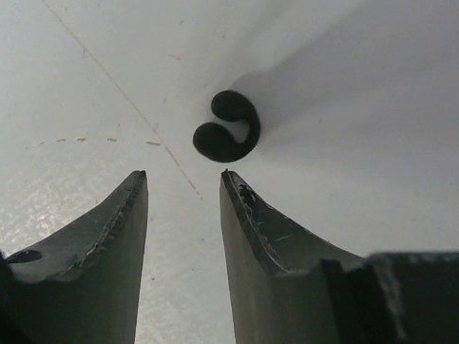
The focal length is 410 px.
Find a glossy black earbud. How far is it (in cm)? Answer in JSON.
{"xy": [216, 144], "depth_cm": 15.8}
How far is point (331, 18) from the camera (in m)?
0.137
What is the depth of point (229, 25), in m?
0.149
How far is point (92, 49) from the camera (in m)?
0.169
